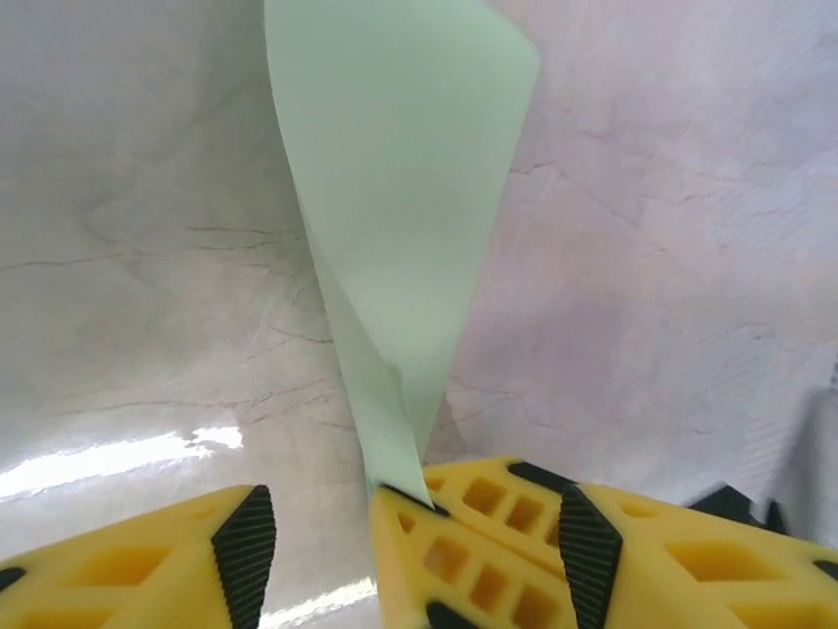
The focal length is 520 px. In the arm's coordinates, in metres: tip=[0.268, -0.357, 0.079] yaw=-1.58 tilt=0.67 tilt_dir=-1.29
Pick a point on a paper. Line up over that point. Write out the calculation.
Paper: at (402, 95)
Going straight down, the gripper lands at: (278, 399)
Offset right in the picture ≈ 0.040 m
Offset up in the picture ≈ 0.079 m
Picture right, in the arm's axes = (cos(yaw), sin(yaw)) = (cos(-1.58), sin(-1.58)) = (-0.009, -1.000)
Picture up, in the arm's axes = (-sin(yaw), cos(yaw)) = (1.000, -0.009)
Move = offset right × picture right + offset up × picture up = 0.040 × (-0.009, -1.000) + 0.079 × (1.000, -0.009) = (0.079, -0.041) m
Target = tip + move = (0.268, -0.357) + (0.079, -0.041) = (0.347, -0.398) m
Length of the move = √(0.079² + (-0.041)²) = 0.089 m
Lined up before the move (within 0.02 m)? 0.089 ≥ 0.02, so no
